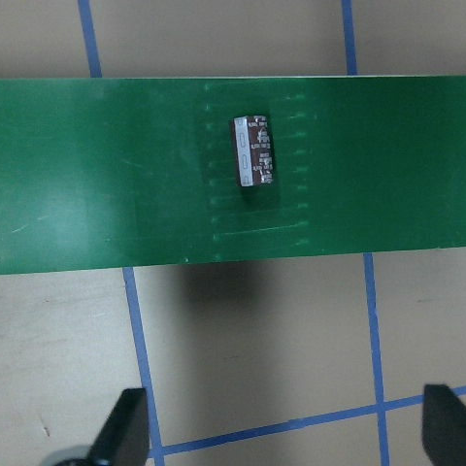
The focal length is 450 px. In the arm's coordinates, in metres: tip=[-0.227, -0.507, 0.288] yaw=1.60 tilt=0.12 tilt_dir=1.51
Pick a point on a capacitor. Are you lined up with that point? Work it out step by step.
Capacitor: at (252, 151)
Going straight down, the gripper lands at: (223, 258)
Offset right in the picture ≈ 0.020 m
Offset up in the picture ≈ 0.099 m
Picture right, in the arm's axes = (cos(yaw), sin(yaw)) = (cos(1.60), sin(1.60)) = (-0.029, 1.000)
Picture up, in the arm's axes = (-sin(yaw), cos(yaw)) = (-1.000, -0.029)
Move = offset right × picture right + offset up × picture up = 0.020 × (-0.029, 1.000) + 0.099 × (-1.000, -0.029) = (-0.100, 0.017) m
New position = tip + move = (-0.227, -0.507) + (-0.100, 0.017) = (-0.327, -0.490) m
Length of the move = √((-0.100)² + 0.017²) = 0.101 m
Lined up (within 0.02 m)? 0.101 ≥ 0.02, so no
